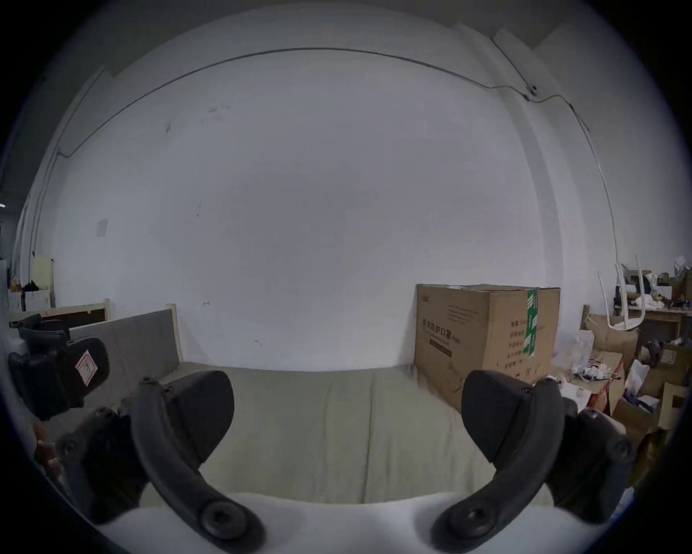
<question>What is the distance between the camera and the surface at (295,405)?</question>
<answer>approximately 28.9 inches</answer>
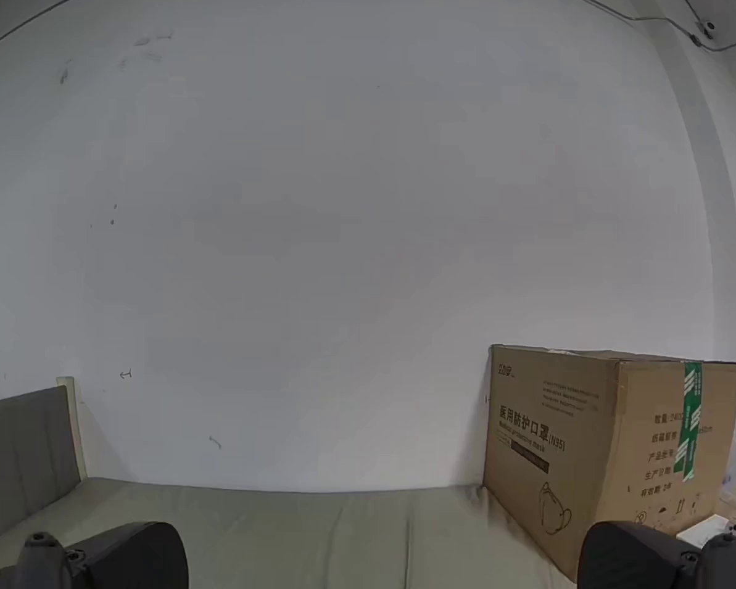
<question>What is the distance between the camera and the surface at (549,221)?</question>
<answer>approximately 46.9 inches</answer>
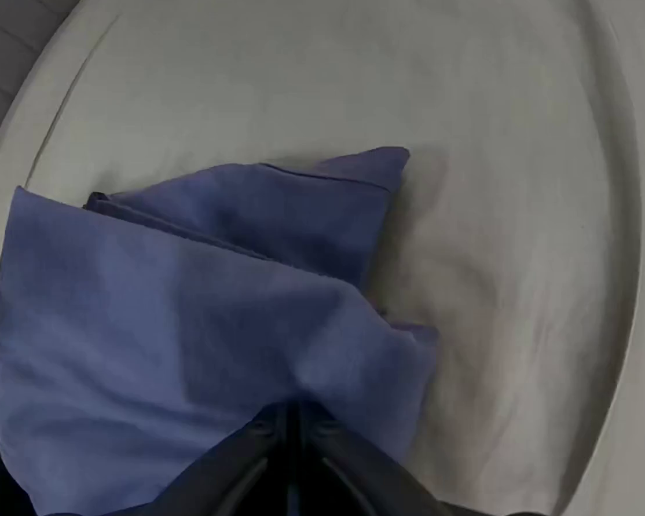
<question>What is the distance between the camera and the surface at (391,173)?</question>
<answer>approximately 4.6 inches</answer>
